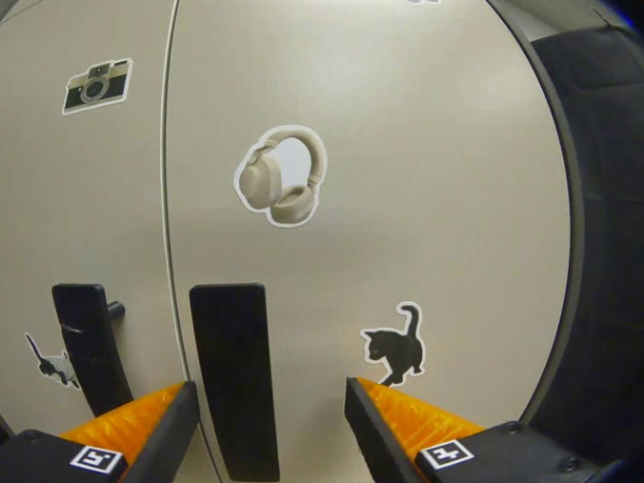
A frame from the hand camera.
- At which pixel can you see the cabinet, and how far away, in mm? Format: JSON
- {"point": [381, 134], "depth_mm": 152}
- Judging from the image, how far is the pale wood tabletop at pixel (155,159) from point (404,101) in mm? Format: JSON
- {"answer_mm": null}
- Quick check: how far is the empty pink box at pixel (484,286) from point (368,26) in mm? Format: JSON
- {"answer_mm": null}
